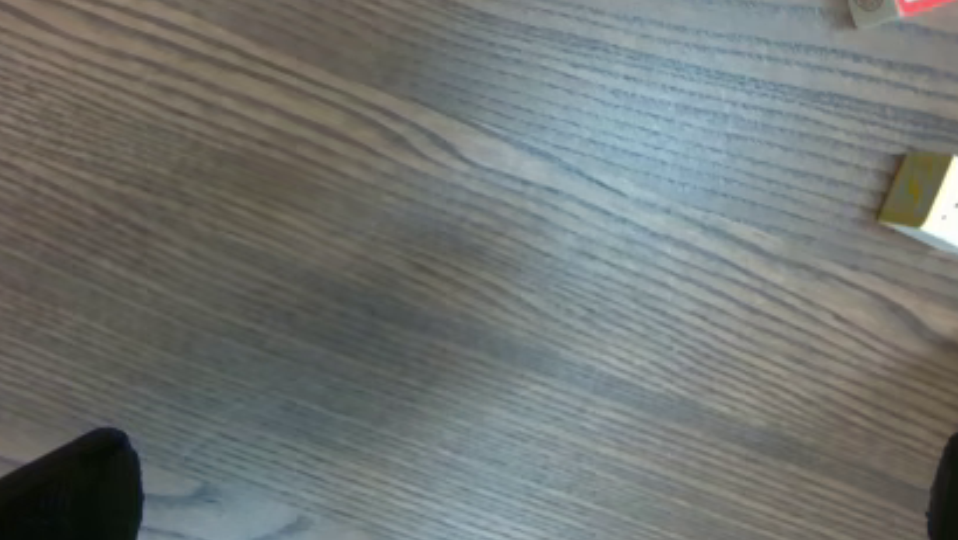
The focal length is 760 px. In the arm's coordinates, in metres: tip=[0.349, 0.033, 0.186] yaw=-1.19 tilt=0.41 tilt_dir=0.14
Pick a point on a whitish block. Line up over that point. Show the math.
Whitish block: pixel (949, 202)
Where the gripper would land: (465, 266)
Offset right in the picture ≈ 0.173 m
Offset up in the picture ≈ 0.028 m
Picture right, in the arm's axes = (cos(yaw), sin(yaw)) = (cos(-1.19), sin(-1.19)) = (0.372, -0.928)
Picture up, in the arm's axes = (-sin(yaw), cos(yaw)) = (0.928, 0.372)
Move = offset right × picture right + offset up × picture up = 0.173 × (0.372, -0.928) + 0.028 × (0.928, 0.372) = (0.090, -0.150) m
Goal = tip + move = (0.349, 0.033) + (0.090, -0.150) = (0.439, -0.117) m
Distance to move = √(0.090² + (-0.150)²) = 0.175 m
Already lined up (within 0.02 m)? 0.175 ≥ 0.02, so no
